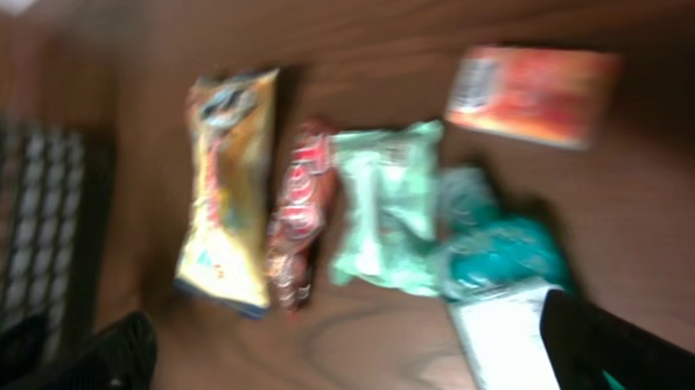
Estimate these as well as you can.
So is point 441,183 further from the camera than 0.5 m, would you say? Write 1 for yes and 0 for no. 0
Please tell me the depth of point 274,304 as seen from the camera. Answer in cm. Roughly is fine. 35 cm
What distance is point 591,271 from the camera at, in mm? 225 mm
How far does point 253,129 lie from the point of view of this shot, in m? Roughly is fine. 0.31 m
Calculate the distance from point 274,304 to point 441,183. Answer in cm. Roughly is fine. 19 cm
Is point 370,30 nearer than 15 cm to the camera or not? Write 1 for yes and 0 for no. 0
